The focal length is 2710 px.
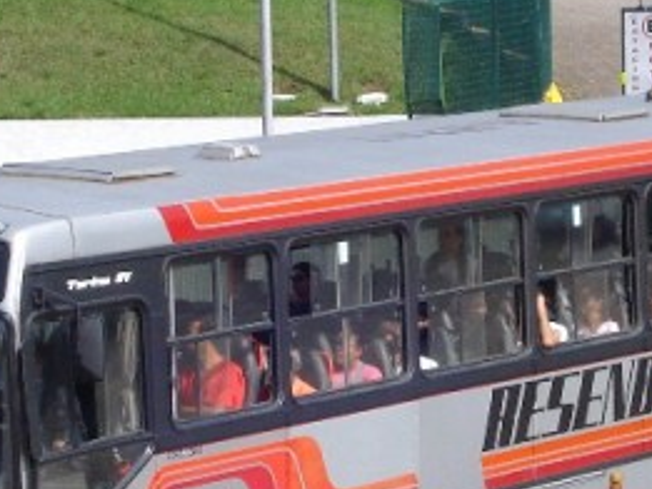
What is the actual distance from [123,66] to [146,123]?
4690 mm

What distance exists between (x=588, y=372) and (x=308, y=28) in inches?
1112

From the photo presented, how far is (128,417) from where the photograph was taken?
12.6m

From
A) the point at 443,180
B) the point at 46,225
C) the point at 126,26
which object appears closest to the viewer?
the point at 46,225

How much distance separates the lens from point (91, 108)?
38.8 meters

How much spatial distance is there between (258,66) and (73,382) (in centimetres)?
2904

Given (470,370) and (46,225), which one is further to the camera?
(470,370)

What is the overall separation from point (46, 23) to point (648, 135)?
2716cm

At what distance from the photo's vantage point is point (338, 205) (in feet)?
45.3

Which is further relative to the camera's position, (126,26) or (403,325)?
(126,26)

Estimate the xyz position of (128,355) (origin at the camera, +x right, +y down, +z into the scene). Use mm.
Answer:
(-918, 517, 12623)

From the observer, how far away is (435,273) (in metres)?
14.5

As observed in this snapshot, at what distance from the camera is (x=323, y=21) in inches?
1725

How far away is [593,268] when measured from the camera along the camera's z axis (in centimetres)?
1552

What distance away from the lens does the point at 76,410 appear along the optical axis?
12298 millimetres

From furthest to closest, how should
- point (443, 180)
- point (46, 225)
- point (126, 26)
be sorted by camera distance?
point (126, 26) > point (443, 180) > point (46, 225)

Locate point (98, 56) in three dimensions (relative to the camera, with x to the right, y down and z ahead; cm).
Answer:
(-345, -286, 4122)

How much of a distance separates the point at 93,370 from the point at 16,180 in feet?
4.56

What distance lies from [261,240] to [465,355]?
1.77m

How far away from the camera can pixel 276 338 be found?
1346cm

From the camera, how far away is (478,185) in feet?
48.1

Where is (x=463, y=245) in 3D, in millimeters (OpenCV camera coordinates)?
(741, 7, 14653)
